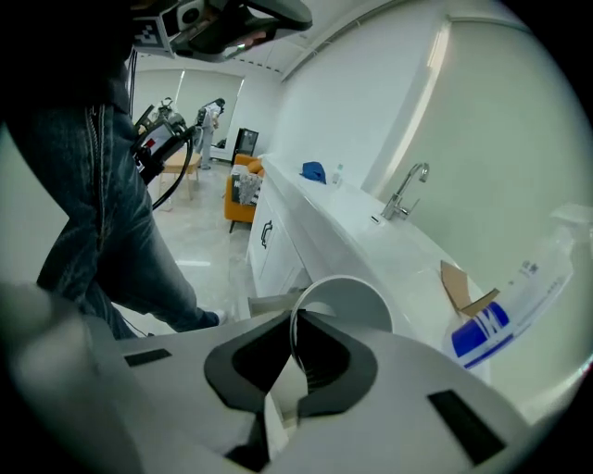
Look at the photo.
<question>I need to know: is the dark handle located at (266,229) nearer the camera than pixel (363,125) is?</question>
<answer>Yes.</answer>
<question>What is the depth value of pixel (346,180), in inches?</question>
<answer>That's 32.4 inches.</answer>
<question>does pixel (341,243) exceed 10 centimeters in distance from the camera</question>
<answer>Yes.</answer>
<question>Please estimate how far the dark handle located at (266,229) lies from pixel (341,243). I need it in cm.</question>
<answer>I'd say 43.5 centimeters.</answer>
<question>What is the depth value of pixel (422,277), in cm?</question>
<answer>Somewhere near 25.4 centimeters.</answer>
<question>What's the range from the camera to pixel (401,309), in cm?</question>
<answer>The depth is 11.5 centimeters.</answer>
